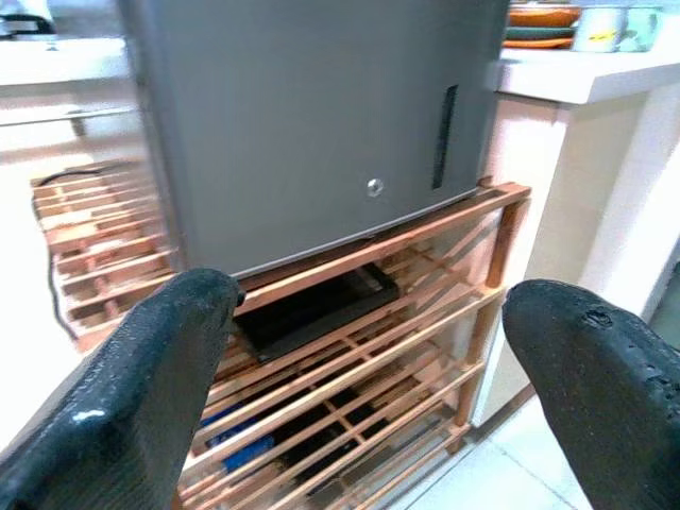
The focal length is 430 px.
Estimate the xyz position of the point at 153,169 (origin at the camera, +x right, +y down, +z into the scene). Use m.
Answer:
(-0.147, -0.062, 0.337)

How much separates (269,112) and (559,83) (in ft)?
1.26

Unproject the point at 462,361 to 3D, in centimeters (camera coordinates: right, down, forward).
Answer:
(23.3, 21.7, 82.6)

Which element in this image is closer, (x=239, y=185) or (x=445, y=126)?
(x=239, y=185)

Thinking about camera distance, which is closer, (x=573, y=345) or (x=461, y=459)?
(x=573, y=345)

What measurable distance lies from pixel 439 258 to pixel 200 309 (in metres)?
0.71

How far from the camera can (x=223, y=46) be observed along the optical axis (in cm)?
30.1

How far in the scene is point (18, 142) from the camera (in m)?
0.64

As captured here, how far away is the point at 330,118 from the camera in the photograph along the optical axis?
37.9 cm

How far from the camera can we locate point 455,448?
94.1cm

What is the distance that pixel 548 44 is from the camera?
912 mm

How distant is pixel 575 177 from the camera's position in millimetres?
658

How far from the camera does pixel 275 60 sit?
1.076 feet

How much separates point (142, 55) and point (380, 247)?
28.5 centimetres

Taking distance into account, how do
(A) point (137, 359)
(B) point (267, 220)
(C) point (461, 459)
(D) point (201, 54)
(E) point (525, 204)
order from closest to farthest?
(A) point (137, 359)
(D) point (201, 54)
(B) point (267, 220)
(E) point (525, 204)
(C) point (461, 459)

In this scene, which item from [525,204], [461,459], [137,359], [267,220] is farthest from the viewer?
[461,459]

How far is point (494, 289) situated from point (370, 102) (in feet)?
1.47

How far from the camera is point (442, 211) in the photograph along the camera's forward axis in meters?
0.55

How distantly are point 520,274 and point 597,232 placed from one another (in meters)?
0.28

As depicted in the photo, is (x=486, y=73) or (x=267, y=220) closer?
(x=267, y=220)

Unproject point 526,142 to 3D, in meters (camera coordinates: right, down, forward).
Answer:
(0.257, -0.147, 0.596)

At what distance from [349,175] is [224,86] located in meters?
0.15

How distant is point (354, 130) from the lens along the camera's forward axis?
1.310 ft
